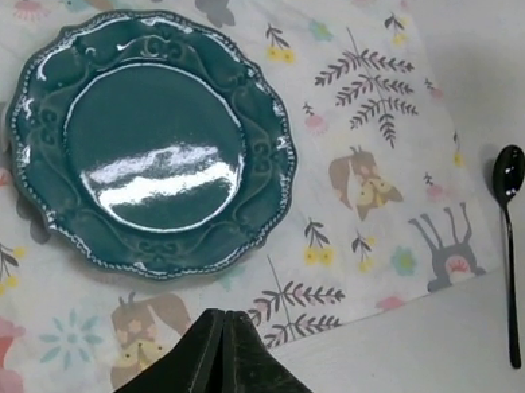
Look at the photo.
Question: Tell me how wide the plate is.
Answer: 20.2 centimeters.

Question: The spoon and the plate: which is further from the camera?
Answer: The spoon.

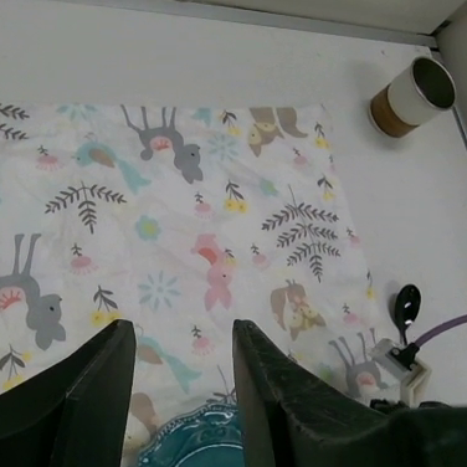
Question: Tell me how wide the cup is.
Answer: 6.8 centimeters.

